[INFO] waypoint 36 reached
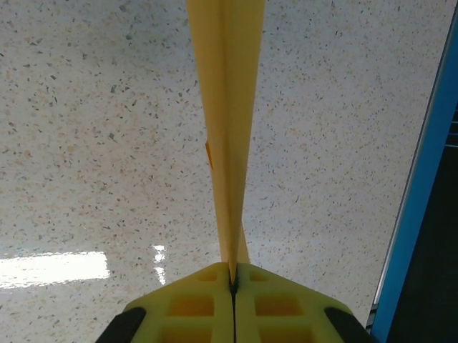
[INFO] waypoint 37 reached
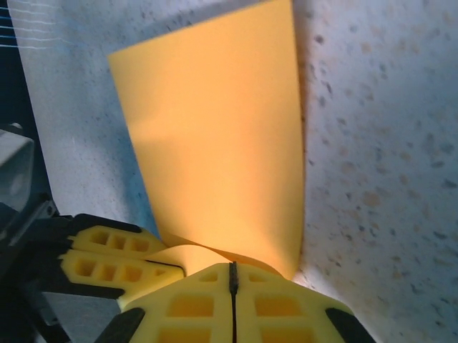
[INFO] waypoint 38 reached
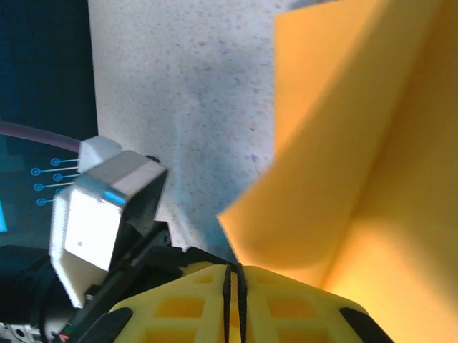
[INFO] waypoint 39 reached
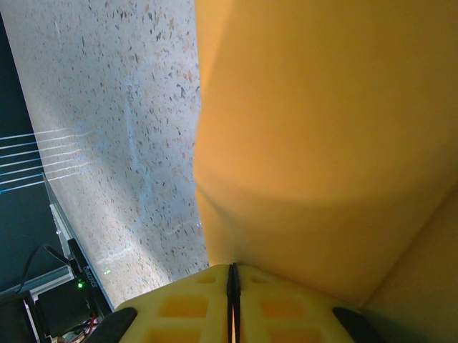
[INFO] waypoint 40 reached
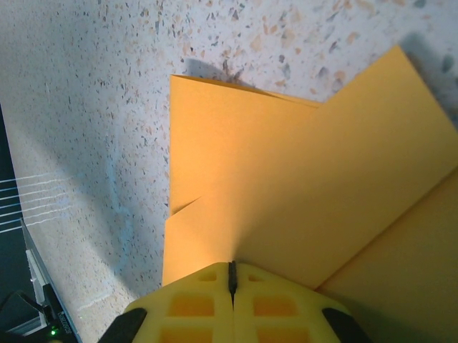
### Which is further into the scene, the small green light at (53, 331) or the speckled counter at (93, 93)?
The small green light.

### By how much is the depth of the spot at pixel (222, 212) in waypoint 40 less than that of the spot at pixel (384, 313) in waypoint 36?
14.0 inches.

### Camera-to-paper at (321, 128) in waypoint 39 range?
About 2.4 inches.

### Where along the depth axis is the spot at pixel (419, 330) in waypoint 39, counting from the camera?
About 2.2 inches.

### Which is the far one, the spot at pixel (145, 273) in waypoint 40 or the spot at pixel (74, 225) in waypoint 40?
The spot at pixel (74, 225) in waypoint 40.

